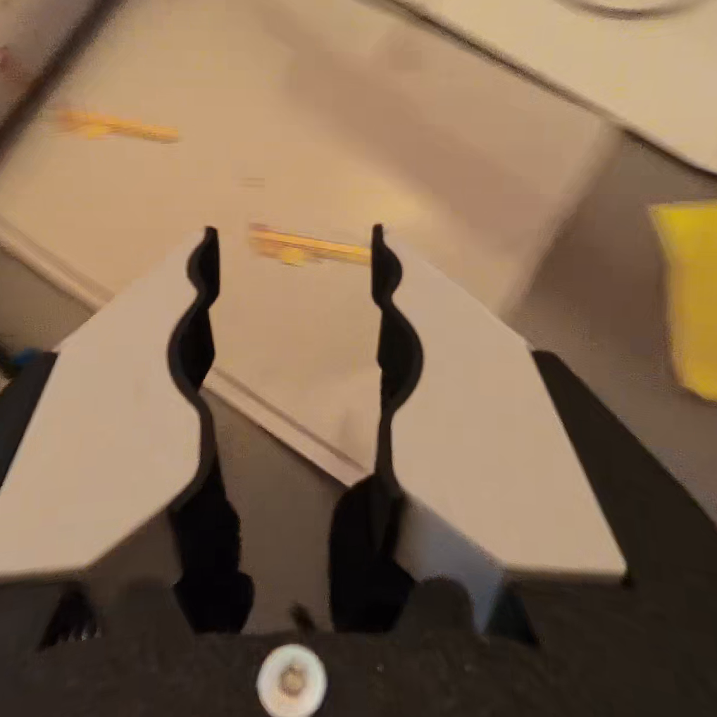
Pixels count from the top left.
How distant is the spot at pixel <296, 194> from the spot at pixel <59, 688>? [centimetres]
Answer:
21.6
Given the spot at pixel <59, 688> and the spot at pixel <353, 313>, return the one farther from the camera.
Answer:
spot at pixel <353, 313>
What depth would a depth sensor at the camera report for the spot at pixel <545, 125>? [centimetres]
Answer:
24.9
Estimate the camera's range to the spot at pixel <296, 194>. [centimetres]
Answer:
24.1
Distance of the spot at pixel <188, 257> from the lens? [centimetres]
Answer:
11.4
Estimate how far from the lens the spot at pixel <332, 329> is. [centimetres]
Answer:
23.3
